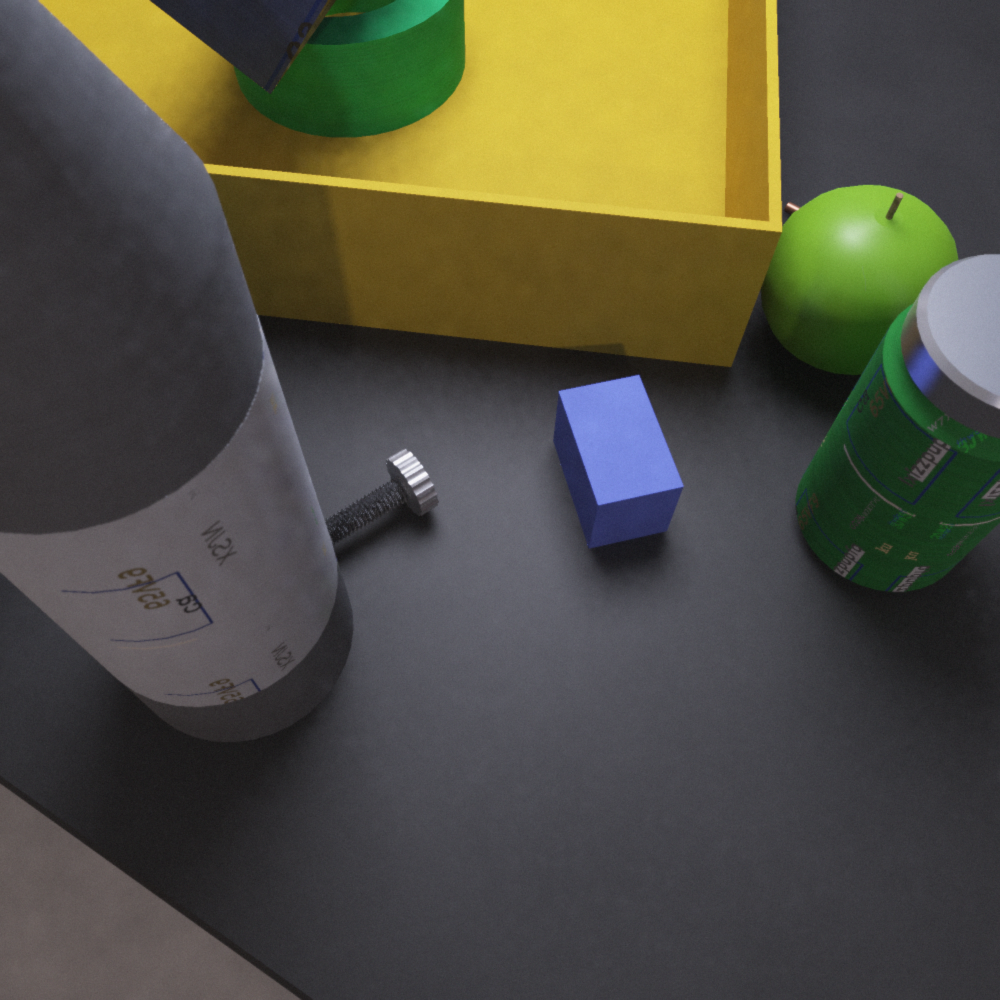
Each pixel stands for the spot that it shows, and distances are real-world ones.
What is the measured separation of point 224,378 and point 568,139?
0.32m

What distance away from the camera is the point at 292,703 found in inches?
11.58

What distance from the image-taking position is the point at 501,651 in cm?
32.1

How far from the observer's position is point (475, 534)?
0.34 meters

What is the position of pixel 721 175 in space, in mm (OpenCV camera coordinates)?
(102, -150, 430)

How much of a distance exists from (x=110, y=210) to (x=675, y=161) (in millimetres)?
346

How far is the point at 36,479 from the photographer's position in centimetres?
15.7

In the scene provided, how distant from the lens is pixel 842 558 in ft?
1.06

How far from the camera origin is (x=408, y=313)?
0.38m

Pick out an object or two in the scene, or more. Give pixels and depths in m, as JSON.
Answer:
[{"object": "block", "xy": [615, 461], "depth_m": 0.320}]

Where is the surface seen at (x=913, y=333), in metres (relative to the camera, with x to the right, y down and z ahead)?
(0.112, -0.045, 0.253)

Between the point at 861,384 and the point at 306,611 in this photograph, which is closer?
the point at 306,611

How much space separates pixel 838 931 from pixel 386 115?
377 mm

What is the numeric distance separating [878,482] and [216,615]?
19.6 cm

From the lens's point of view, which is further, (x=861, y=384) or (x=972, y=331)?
(x=861, y=384)

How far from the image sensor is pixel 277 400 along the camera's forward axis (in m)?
0.21

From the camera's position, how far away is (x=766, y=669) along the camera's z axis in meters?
0.32

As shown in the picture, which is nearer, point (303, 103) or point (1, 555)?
point (1, 555)
